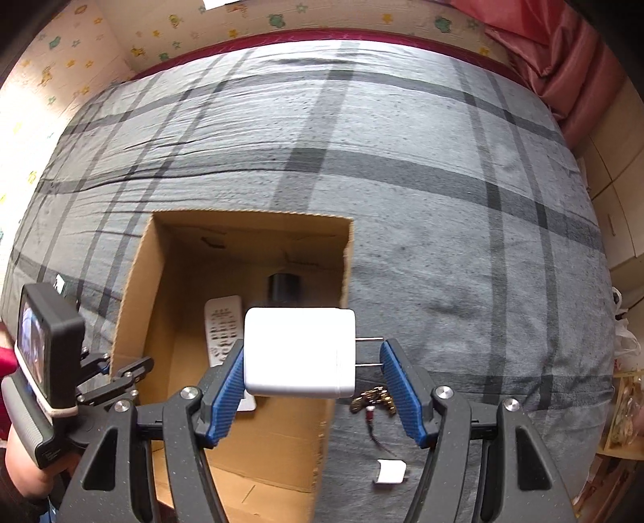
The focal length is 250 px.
Does dragging the cardboard box at (193,256) rightward take it away from the middle of the image?
Answer:
no
Pushed sideways the short way to the frame's border, which border does the cardboard box at (193,256) hit, left or right?
Answer:
left
